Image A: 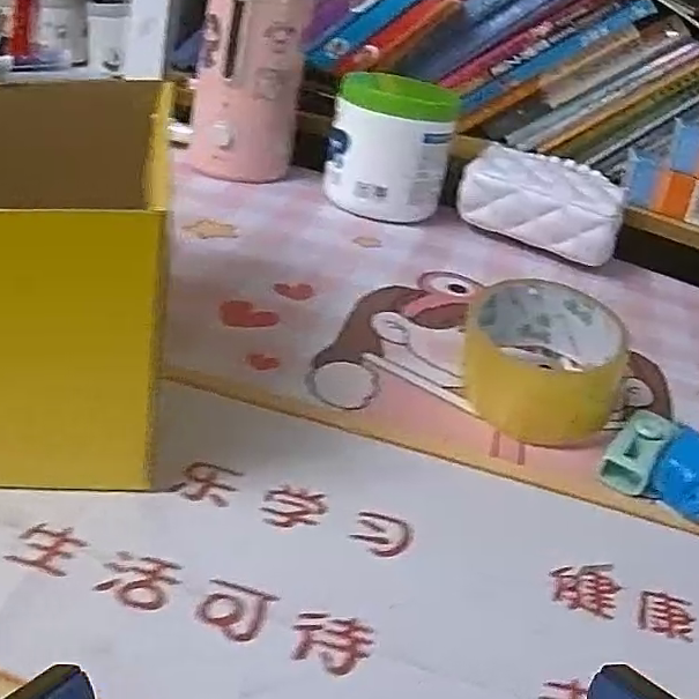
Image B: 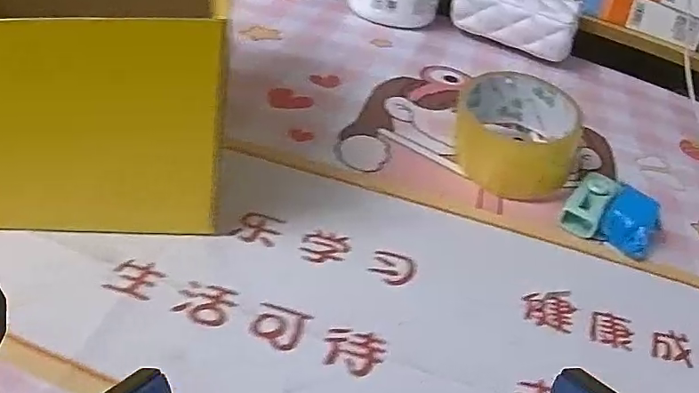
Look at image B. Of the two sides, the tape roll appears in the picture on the right.
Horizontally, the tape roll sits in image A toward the right.
